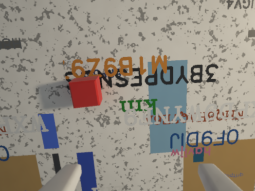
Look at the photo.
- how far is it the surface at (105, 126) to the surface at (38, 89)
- around 76 mm
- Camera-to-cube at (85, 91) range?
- around 180 mm
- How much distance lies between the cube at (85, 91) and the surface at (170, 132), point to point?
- around 102 mm
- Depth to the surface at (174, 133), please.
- around 219 mm
